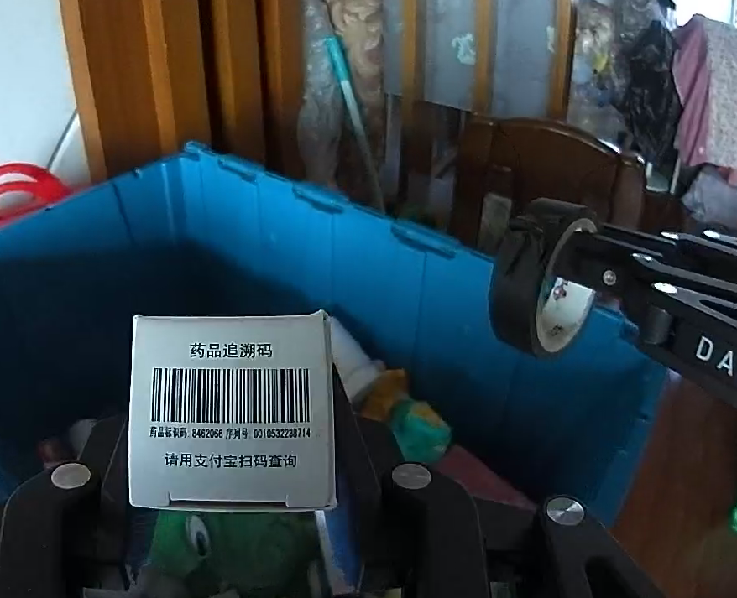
Q: I need the actual distance from the spot at (357, 342) to the spot at (73, 150), not the on-screen one.
A: Approx. 0.606 m.
Q: Determine whether the spot at (73, 150) is positioned at a distance of less than 0.4 m from the camera. (Y/N)
A: N.
Q: Range to the spot at (298, 90)?
A: Approx. 1.032 m.
Q: I'd like the distance from the camera to the spot at (31, 240).
A: Approx. 0.459 m.
Q: Tell me how far into the scene the spot at (357, 342) sits, measured from the camera.
A: Approx. 0.533 m.
